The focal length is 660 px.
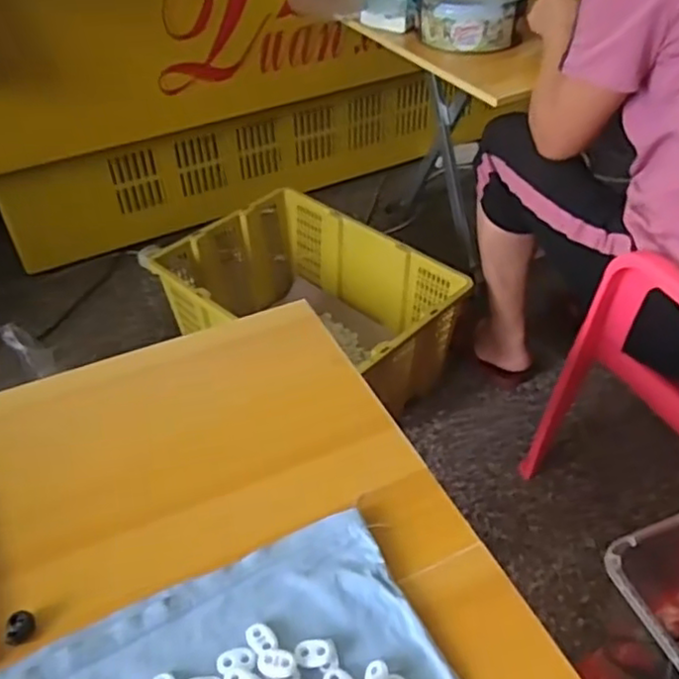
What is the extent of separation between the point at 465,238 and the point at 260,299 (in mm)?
468

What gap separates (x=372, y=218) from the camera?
176.0cm

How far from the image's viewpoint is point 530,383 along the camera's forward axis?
4.248 feet

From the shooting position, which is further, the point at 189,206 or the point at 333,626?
the point at 189,206

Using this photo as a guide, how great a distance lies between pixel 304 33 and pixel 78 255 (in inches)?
28.34

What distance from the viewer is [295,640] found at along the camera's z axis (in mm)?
401

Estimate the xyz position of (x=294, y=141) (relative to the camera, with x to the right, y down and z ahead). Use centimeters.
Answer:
(-11.6, -51.2, 170.7)

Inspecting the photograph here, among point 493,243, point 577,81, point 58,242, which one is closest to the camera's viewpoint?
point 577,81

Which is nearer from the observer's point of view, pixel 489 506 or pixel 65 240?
pixel 489 506

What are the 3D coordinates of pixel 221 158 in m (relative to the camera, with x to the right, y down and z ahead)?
(-0.290, -0.443, 1.624)

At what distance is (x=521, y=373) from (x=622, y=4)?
0.701 metres

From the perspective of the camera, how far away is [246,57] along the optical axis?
145.8cm

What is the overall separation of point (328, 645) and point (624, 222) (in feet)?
2.236

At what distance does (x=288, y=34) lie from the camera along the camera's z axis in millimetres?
1462

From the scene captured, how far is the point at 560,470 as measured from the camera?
1177 millimetres

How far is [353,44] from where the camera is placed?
5.007 feet

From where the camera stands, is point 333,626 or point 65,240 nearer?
point 333,626

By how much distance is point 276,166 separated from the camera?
5.590 feet

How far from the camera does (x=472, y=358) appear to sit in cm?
132.4

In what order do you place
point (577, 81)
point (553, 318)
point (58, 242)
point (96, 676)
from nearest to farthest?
point (96, 676) < point (577, 81) < point (553, 318) < point (58, 242)

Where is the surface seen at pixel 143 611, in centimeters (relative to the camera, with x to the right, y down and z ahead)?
(-12.3, 16.9, 41.3)

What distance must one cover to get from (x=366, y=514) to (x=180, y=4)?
3.949 ft

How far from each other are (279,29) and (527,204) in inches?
31.33
